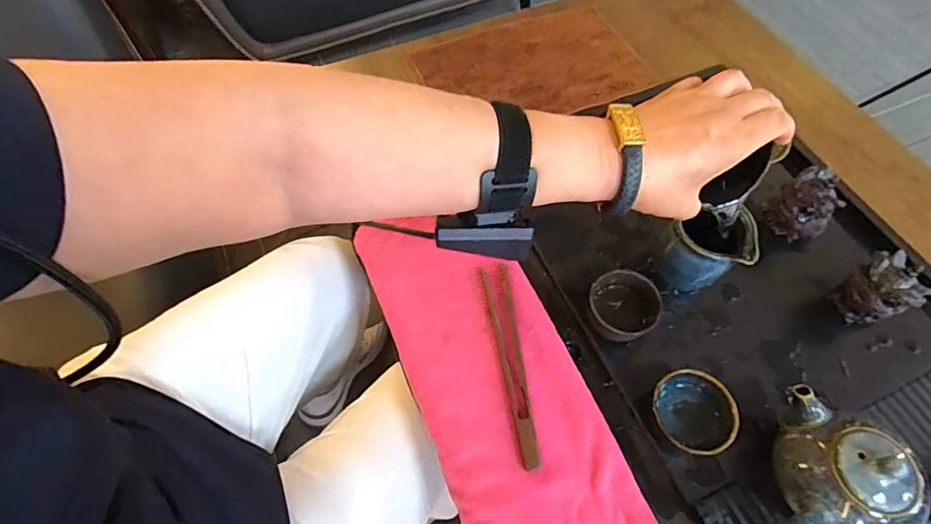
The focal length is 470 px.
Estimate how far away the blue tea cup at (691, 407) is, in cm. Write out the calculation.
Edges: (652, 412), (739, 412)
Actual size ≈ 6.9 cm
Apparent size = 739 - 652 = 87 px
Distance = focal length * actual size / apparent size = 470 * 6.9 / 87 = 37.3 cm
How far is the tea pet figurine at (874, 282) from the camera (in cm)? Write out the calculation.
Edges: (836, 307), (930, 275)
Actual size ≈ 8.9 cm
Apparent size = sqrt((930 - 836)^2 + (307 - 275)^2) = 99 px
Distance = focal length * actual size / apparent size = 470 * 8.9 / 99 = 42.3 cm
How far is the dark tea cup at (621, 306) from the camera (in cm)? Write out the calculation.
Edges: (588, 306), (663, 306)
Actual size ≈ 6.7 cm
Apparent size = 663 - 588 = 75 px
Distance = focal length * actual size / apparent size = 470 * 6.7 / 75 = 42.0 cm
